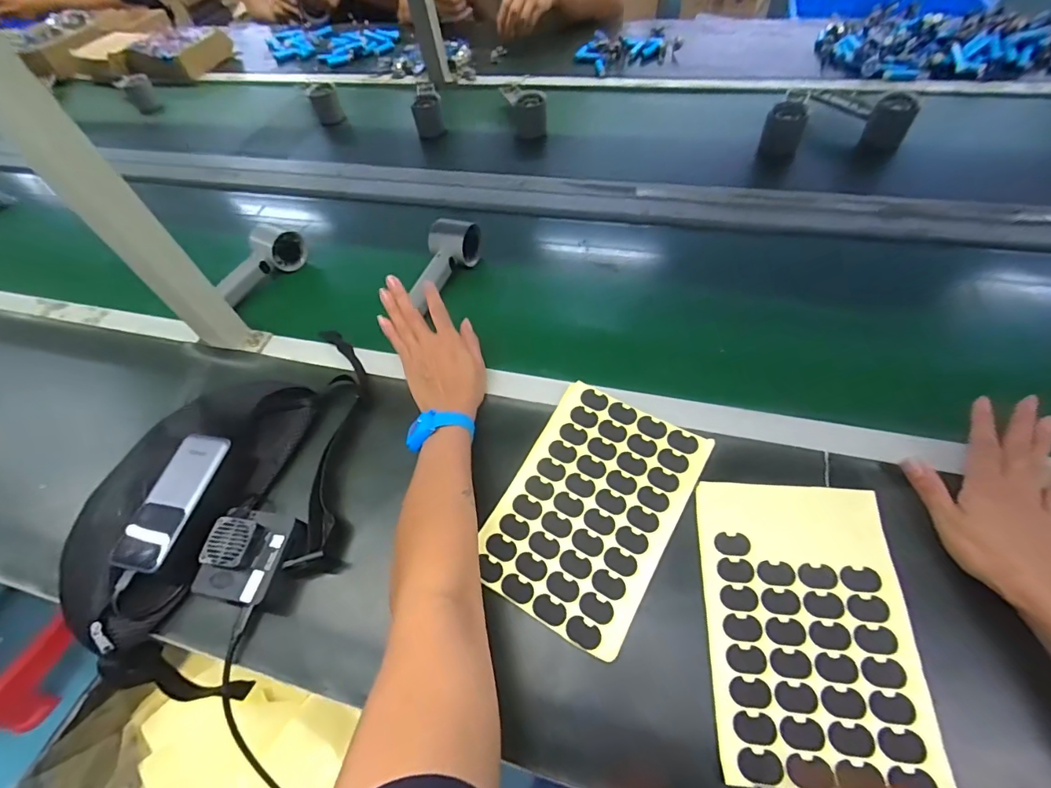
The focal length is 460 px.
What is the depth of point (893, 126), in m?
0.650
